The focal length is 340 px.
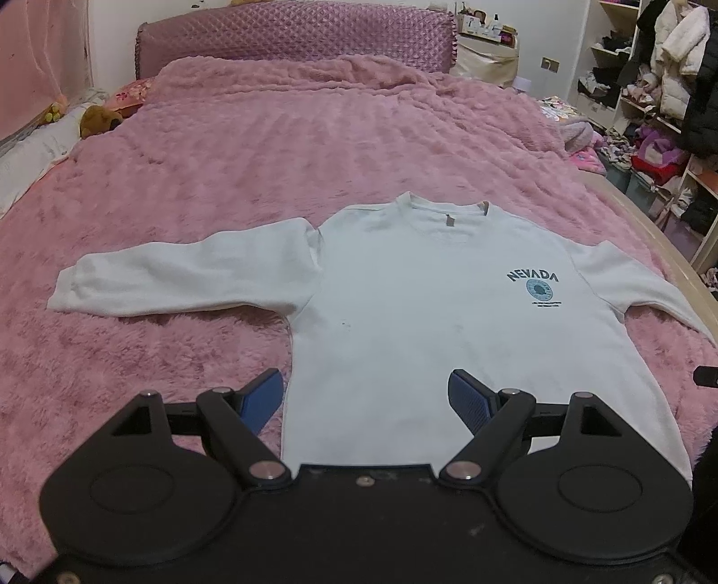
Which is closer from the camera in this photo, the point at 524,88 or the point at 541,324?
the point at 541,324

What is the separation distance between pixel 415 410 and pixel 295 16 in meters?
2.109

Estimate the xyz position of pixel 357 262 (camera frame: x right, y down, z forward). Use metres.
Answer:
(-0.014, -0.045, 0.502)

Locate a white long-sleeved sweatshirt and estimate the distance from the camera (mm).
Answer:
[426,314], 436 mm

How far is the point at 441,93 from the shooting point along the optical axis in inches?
52.68

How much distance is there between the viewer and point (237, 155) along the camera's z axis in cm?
75.6

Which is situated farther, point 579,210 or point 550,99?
point 550,99

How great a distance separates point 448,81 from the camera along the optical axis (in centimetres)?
137.5

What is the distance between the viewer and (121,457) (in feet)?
0.174

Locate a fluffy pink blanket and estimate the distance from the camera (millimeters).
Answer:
(313, 143), 816 millimeters

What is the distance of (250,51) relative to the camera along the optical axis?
1508 millimetres

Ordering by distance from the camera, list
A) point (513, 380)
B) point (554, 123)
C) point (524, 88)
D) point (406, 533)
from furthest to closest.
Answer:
point (524, 88), point (554, 123), point (513, 380), point (406, 533)

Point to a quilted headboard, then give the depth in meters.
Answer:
[292, 32], 1.493 meters

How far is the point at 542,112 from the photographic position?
1.094 meters

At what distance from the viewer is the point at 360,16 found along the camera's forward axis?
4.872 feet

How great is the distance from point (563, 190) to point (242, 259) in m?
0.805

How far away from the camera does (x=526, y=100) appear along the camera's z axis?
110.3 cm

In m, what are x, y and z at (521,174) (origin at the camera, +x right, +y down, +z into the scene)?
(0.410, -0.313, 0.791)

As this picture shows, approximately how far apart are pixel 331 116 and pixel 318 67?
0.628 metres

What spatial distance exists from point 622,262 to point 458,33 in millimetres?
1878

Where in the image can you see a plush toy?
(98, 119)
